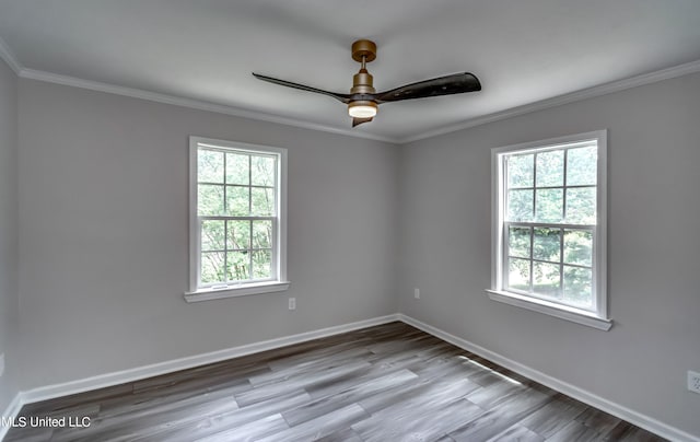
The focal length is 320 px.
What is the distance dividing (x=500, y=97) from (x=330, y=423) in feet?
9.34

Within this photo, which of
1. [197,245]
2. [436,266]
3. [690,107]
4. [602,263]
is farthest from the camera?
[436,266]

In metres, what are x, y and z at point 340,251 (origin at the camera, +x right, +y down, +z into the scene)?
(-0.11, 0.36, 3.88)

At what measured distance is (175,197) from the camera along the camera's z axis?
287 centimetres

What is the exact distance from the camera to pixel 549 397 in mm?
2551

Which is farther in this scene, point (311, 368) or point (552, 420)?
point (311, 368)

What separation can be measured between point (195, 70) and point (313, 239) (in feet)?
6.53

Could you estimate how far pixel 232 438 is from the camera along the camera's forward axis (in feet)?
6.73

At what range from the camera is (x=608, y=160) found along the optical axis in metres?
2.40

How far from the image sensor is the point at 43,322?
240 cm

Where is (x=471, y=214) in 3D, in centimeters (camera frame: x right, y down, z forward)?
(130, -6, 344)

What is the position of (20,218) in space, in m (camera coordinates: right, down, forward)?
(-2.35, -0.02, 2.30)

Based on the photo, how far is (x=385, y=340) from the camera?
12.0ft

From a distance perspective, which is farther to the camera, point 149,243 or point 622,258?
point 149,243

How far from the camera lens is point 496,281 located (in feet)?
10.5

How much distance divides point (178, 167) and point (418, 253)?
2834mm

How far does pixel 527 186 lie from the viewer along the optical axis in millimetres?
3010

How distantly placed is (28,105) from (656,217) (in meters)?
4.49

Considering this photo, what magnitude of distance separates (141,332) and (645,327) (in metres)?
3.88

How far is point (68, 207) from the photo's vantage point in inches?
97.0

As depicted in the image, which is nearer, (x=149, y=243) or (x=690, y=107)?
(x=690, y=107)

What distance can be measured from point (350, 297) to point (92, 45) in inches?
128

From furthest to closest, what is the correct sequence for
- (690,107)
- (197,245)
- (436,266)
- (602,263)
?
1. (436,266)
2. (197,245)
3. (602,263)
4. (690,107)
